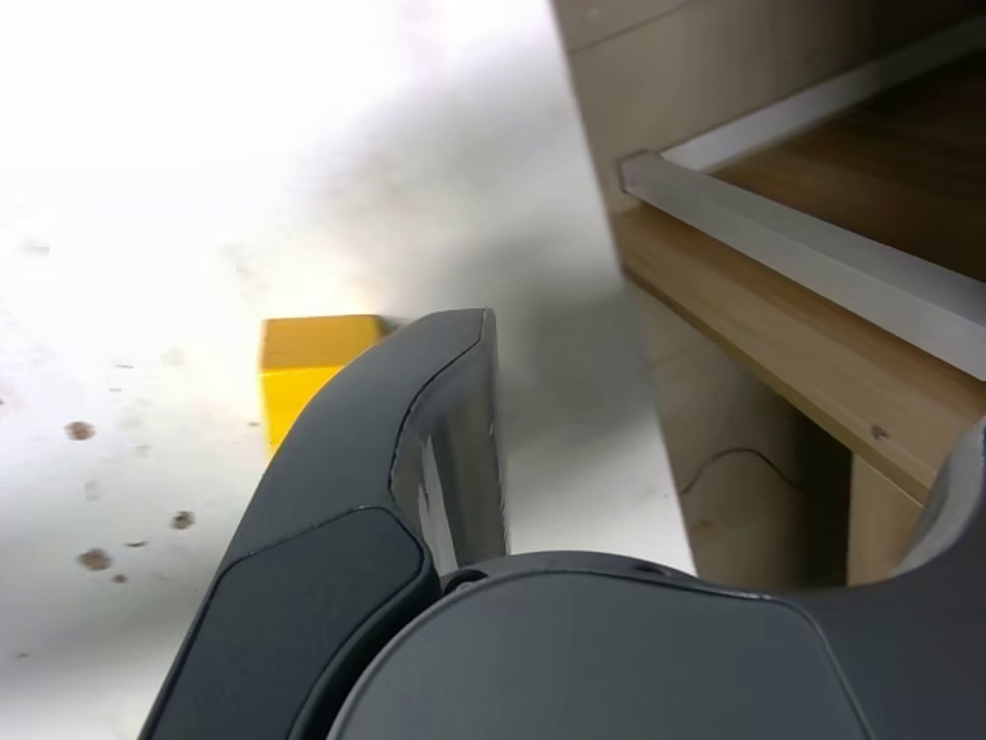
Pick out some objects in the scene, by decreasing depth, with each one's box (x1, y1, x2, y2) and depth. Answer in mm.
wooden shelf: [613, 207, 986, 501]; 499 mm
yellow block: [260, 316, 385, 453]; 198 mm

